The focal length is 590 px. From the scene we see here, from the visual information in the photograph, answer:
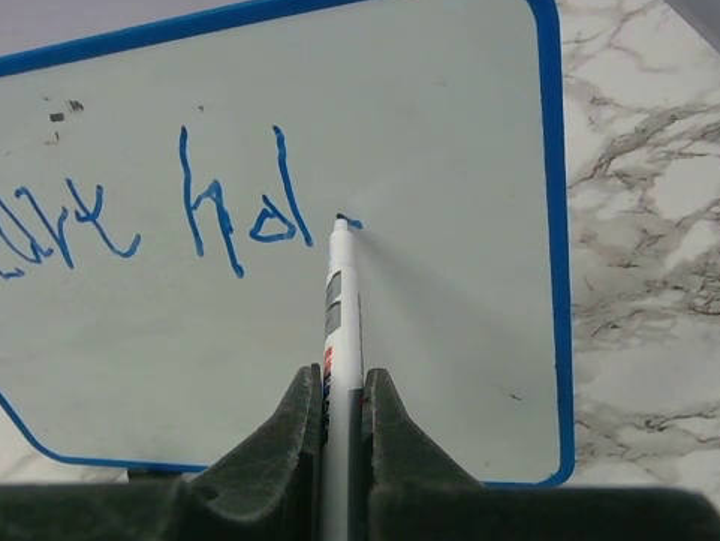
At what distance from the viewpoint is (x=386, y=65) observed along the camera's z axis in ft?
0.553

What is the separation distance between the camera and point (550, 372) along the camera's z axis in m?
0.210

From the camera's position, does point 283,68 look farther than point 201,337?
No

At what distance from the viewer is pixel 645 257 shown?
32.4cm

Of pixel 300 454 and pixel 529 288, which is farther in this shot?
pixel 529 288

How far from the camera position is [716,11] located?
44.4 cm

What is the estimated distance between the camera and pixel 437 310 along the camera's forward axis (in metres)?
0.209

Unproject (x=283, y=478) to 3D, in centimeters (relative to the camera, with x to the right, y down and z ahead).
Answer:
(-1.1, 2.9, 8.1)

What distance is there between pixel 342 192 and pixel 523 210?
58mm

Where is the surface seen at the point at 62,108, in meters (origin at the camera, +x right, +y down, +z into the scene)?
(-0.103, -0.056, 0.208)

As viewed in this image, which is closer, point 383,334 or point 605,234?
point 383,334

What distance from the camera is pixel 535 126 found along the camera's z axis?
166 mm

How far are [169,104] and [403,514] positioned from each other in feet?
0.610

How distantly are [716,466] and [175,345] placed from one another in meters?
0.248

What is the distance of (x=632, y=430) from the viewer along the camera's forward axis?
27.3cm

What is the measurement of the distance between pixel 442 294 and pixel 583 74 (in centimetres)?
29.4

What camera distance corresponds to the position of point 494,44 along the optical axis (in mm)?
158
